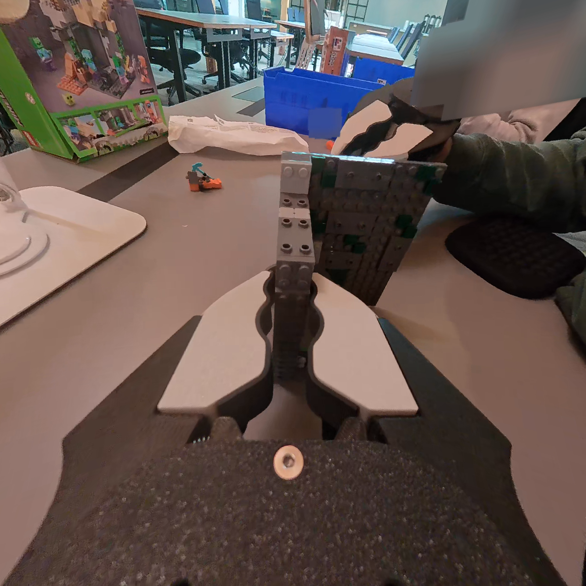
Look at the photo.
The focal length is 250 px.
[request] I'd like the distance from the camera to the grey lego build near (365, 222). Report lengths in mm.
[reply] That's 162 millimetres.
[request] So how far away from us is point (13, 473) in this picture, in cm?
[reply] It's roughly 13 centimetres from the lens.
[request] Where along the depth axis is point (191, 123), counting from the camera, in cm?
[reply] Roughly 51 centimetres from the viewpoint.
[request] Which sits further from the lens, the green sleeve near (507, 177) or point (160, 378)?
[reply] It's the green sleeve near (507, 177).
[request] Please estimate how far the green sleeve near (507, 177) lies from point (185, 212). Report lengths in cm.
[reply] They're about 42 centimetres apart.
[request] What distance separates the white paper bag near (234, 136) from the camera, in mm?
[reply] Close to 417 millimetres.
